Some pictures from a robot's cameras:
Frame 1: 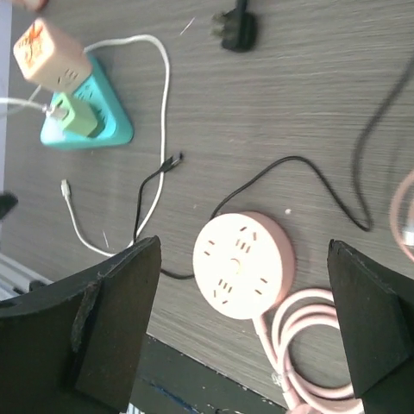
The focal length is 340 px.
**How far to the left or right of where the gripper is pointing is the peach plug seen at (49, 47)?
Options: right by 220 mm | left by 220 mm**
left by 220 mm

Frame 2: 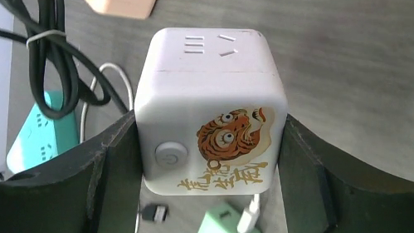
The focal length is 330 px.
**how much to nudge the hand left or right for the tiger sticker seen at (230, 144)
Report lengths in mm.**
right by 7 mm

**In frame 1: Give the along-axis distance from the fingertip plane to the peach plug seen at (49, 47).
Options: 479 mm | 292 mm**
292 mm

